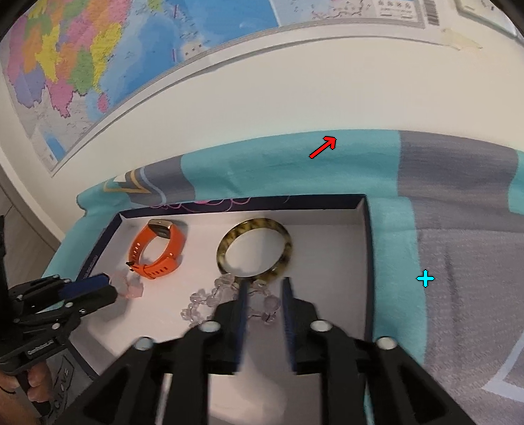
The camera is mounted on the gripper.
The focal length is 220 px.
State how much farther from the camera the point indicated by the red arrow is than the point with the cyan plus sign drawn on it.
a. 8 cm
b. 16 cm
a
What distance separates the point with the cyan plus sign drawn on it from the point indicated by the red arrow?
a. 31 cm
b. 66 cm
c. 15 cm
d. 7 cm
c
